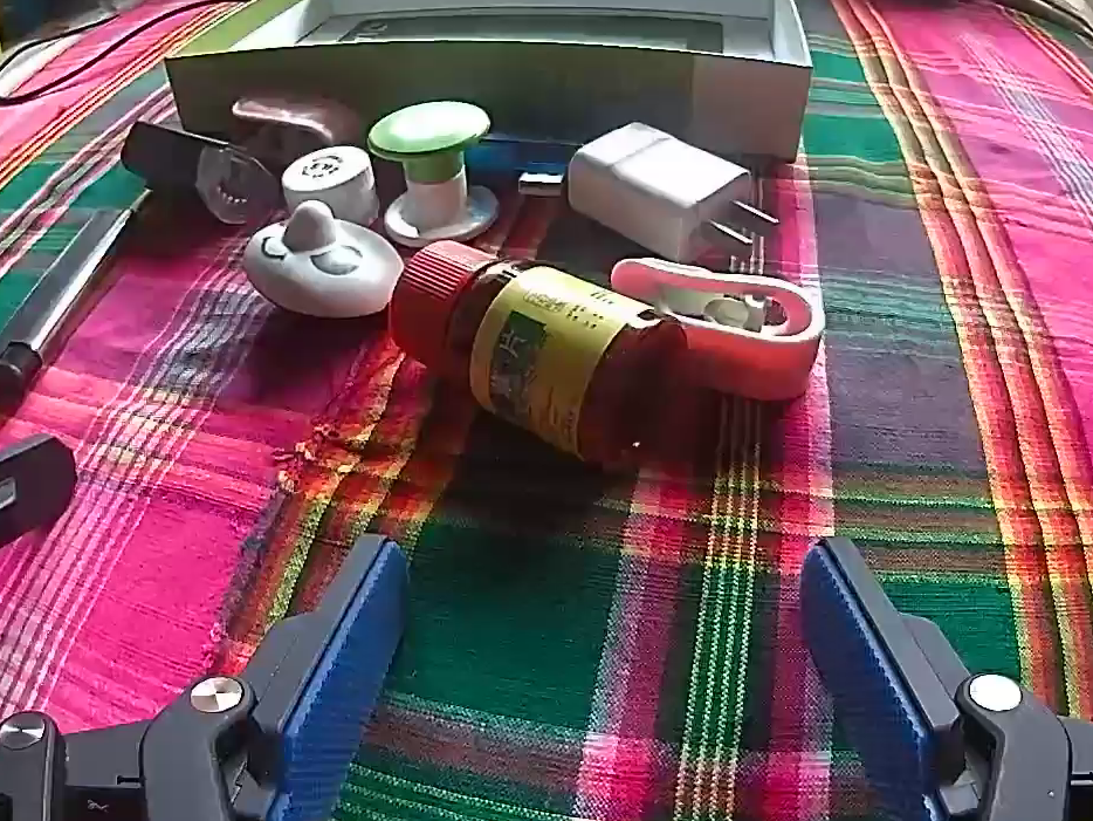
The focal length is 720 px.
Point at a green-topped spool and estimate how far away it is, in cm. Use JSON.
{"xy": [433, 168], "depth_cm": 18.4}
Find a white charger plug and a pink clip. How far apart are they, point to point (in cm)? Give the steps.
White charger plug: pixel (657, 190), depth ≈ 18.0 cm
Pink clip: pixel (743, 329), depth ≈ 15.7 cm
Difference across the image ≈ 4.1 cm
Depth difference = 18.0 - 15.7 = 2.3 cm
Total distance = √(difference across the image² + depth difference²) = √(4.1² + 2.3²) = 4.7 cm
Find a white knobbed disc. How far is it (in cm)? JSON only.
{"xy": [321, 267], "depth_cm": 15.7}
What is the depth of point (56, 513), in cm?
12.6
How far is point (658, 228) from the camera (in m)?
0.184
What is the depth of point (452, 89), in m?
0.226
